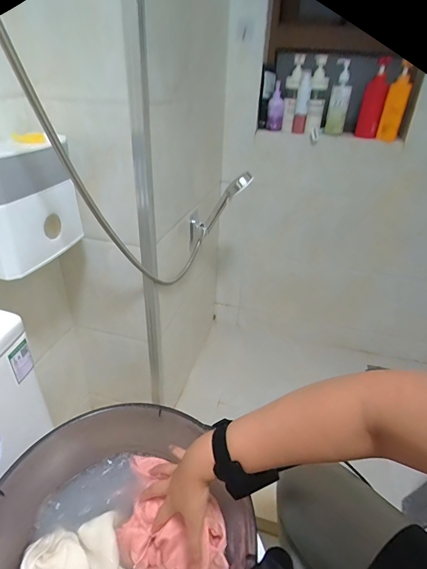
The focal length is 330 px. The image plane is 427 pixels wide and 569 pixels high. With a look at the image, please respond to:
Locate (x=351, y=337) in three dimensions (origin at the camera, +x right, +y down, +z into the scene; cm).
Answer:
(66.9, 25.9, 161.5)

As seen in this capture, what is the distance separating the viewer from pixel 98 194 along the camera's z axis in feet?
2.482

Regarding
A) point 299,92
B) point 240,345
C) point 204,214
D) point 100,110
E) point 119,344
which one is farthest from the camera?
point 240,345

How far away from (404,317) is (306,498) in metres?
1.111

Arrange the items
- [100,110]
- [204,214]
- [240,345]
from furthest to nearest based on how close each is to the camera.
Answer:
1. [240,345]
2. [204,214]
3. [100,110]

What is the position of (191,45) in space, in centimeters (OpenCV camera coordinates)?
(-8.3, -89.2, 124.0)

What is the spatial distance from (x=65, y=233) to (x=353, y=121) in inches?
50.99

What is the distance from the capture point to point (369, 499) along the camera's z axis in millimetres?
524

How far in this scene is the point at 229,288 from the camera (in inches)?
67.32

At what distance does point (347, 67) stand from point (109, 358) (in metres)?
1.431

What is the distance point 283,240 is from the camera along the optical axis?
143.0cm

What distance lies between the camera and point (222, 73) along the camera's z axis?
1308 millimetres

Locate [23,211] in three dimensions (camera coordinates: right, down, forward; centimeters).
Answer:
(-33.4, -13.0, 58.7)

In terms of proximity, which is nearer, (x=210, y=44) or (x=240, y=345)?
(x=210, y=44)

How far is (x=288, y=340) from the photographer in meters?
1.779

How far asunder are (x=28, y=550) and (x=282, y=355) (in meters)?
1.471

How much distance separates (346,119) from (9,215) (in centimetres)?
139.5

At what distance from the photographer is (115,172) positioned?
73.1 centimetres

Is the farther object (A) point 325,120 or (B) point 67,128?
(A) point 325,120

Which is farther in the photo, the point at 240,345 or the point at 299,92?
the point at 240,345

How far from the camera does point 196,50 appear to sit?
126.1cm

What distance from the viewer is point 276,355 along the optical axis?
183.0 centimetres

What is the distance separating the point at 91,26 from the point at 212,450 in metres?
0.729
